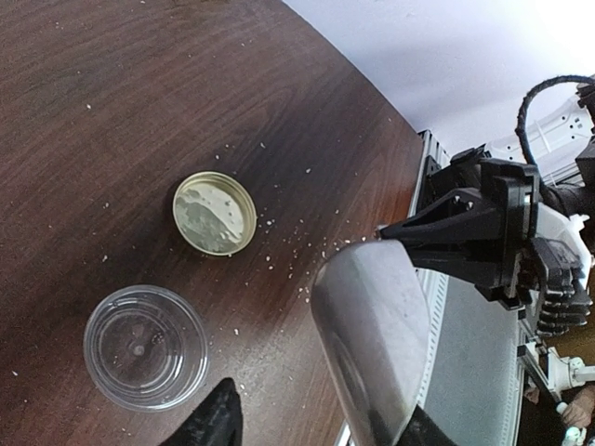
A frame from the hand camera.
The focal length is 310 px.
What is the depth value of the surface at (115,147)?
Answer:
It's about 25.4 centimeters away.
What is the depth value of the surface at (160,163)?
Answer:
It's about 27.9 centimeters away.
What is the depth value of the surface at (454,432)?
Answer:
It's about 39.2 centimeters away.
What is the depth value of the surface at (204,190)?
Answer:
It's about 29.6 centimeters away.
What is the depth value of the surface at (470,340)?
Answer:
It's about 50.3 centimeters away.
